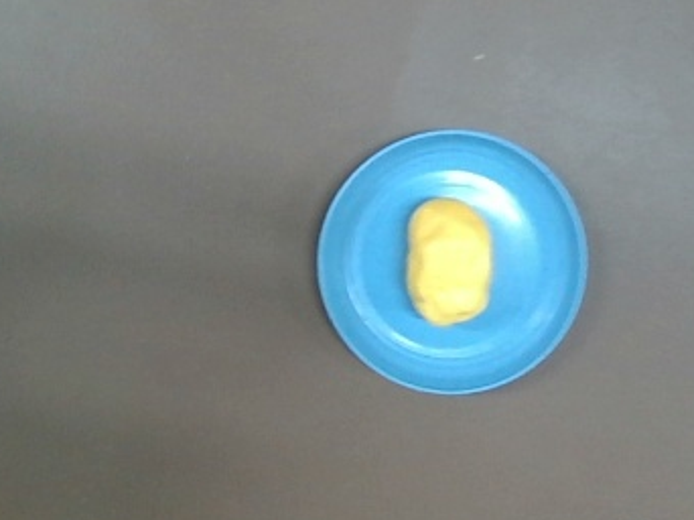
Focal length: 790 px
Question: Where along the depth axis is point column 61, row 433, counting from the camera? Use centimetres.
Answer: 66.1 cm.

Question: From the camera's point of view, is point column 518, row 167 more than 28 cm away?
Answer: Yes.

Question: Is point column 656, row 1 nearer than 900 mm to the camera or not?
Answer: Yes.

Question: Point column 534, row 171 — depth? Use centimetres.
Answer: 57.5 cm.

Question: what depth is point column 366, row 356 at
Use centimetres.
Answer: 59.6 cm.

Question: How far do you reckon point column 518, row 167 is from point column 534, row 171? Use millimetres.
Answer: 12 mm.

